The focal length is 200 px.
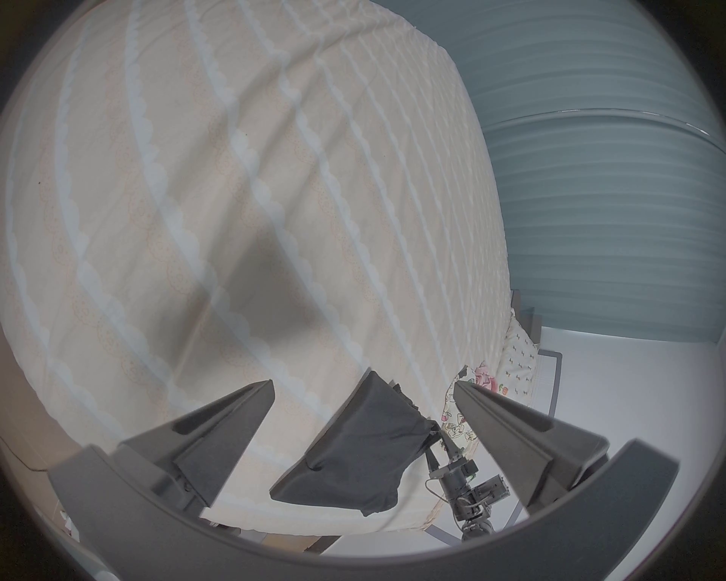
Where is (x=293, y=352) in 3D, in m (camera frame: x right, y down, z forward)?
(-0.066, 0.060, 0.178)

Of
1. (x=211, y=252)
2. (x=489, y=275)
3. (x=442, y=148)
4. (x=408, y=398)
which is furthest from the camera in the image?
(x=489, y=275)

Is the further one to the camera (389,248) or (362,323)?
(389,248)

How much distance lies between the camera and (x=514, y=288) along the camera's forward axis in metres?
1.452

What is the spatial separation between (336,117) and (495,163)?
4.430 feet

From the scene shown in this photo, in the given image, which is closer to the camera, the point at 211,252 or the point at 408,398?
the point at 211,252

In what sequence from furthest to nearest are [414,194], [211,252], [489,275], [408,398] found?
[489,275]
[408,398]
[414,194]
[211,252]

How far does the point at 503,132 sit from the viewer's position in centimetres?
82.8

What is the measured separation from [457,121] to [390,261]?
594 mm

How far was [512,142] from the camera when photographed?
0.827m

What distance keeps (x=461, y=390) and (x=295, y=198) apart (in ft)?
0.636

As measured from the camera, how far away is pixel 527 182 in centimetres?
91.7

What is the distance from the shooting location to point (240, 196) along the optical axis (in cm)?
13.5

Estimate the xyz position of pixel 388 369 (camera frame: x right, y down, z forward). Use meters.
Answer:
(0.040, 0.118, 0.281)

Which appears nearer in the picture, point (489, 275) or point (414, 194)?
point (414, 194)

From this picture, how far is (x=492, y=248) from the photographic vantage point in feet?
2.314

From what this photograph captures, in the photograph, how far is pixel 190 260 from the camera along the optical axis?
0.115m

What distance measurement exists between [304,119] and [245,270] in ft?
0.548

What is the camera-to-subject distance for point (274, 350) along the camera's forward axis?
0.165 metres

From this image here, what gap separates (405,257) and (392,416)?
9.53 inches

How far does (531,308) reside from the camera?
144.9cm

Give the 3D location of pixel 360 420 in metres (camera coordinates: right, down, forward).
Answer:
(-0.001, 0.164, 0.221)

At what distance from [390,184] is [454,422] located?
58.1cm
